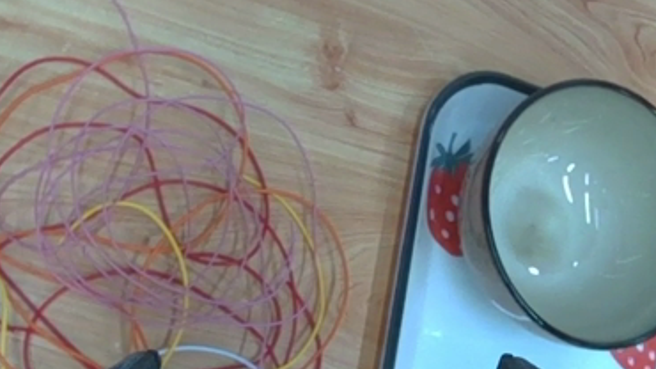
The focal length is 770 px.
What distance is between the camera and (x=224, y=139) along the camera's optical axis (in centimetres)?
37.8

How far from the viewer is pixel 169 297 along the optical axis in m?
0.352

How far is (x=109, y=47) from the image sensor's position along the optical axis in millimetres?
367

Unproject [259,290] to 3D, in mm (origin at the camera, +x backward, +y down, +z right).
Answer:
(-368, 51, -33)

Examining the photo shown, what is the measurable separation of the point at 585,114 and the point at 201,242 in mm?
200

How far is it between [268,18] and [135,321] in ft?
0.543

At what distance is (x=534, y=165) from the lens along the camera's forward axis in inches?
16.05

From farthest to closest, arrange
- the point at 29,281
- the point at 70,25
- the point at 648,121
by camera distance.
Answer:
the point at 648,121, the point at 70,25, the point at 29,281

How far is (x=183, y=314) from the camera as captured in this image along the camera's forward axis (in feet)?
1.157

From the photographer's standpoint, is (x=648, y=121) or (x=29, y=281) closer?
(x=29, y=281)

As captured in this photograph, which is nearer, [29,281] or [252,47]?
[29,281]

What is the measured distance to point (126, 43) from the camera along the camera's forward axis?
37.1cm

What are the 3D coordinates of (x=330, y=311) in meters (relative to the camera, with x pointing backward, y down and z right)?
(-0.379, 0.064, 0.001)

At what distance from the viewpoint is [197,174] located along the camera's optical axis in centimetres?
36.9

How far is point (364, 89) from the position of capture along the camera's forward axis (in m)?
0.410

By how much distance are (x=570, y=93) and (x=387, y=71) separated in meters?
0.097

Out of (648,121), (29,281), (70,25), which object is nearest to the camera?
(29,281)

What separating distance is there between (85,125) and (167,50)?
52 mm

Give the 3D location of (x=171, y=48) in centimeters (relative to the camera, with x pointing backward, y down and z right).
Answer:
(-37.7, -6.4, -7.5)

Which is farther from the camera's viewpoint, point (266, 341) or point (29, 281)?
point (266, 341)

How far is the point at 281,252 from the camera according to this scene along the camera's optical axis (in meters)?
0.370

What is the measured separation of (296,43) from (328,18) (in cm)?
2.4

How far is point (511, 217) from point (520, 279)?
34 millimetres
